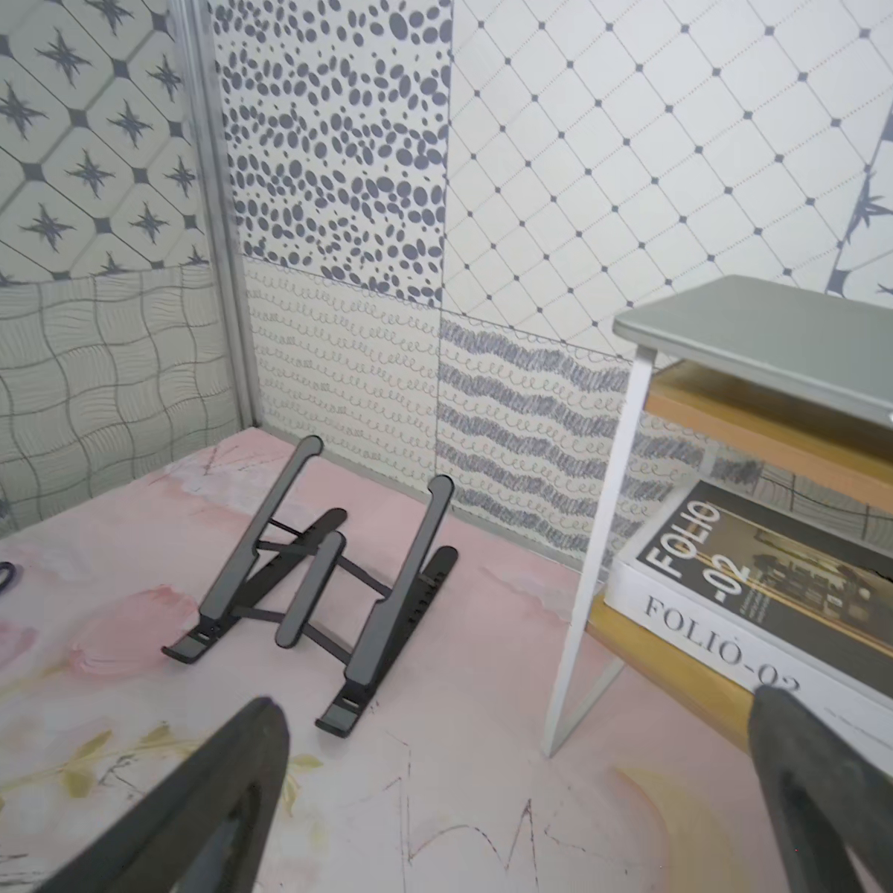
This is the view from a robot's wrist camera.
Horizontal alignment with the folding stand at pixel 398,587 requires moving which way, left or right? For the folding stand at pixel 398,587, it's left.
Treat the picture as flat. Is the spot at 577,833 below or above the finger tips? The spot at 577,833 appears below the finger tips in the picture.
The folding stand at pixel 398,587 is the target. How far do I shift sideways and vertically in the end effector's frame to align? The gripper should go 11.7 cm left and 25.8 cm down.
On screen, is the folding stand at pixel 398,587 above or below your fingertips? In the image, the folding stand at pixel 398,587 is above the fingertips.
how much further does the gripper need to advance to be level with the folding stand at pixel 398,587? Around 31.7 cm forward.
